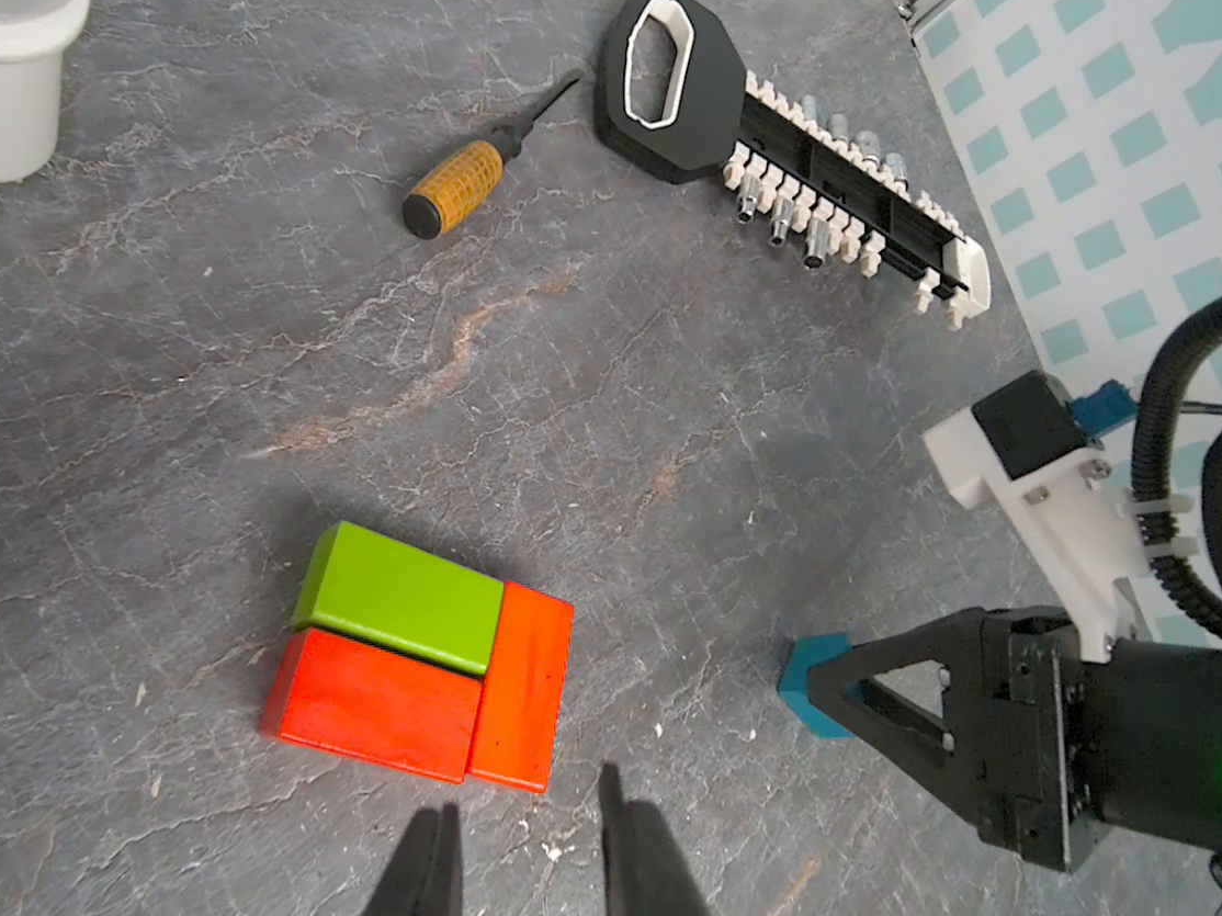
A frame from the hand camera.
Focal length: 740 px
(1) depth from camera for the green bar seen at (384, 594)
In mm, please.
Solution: The depth is 229mm.
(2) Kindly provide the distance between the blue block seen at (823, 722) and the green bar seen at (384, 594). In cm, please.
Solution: ~22.3cm
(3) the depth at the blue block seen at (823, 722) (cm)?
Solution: That's 33.7cm.
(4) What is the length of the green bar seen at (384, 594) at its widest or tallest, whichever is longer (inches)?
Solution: Approximately 2.5in.
